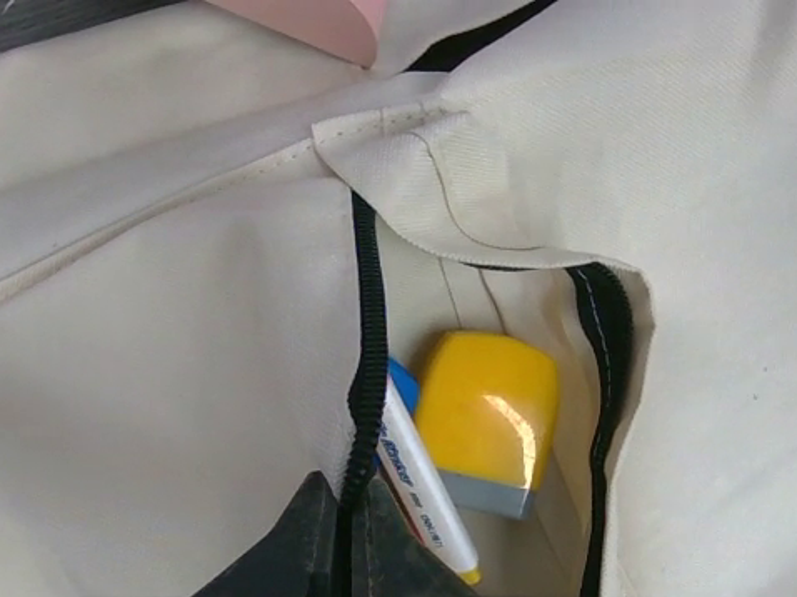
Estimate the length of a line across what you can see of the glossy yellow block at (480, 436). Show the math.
Physical size ≈ 5.4 cm
Edges: (467, 506), (501, 333)
Apparent size = sqrt((501 - 467)^2 + (506 - 333)^2) = 176 px
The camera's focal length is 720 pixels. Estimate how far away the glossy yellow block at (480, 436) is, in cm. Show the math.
Depth = focal length * physical size / apparent size = 720 * 5.4 / 176 = 22.1 cm
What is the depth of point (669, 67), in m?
0.21
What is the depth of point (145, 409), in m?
0.20
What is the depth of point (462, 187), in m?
0.19
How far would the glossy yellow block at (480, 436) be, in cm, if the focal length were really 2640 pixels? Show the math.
Depth = focal length * physical size / apparent size = 2640 * 5.4 / 176 = 81.0 cm
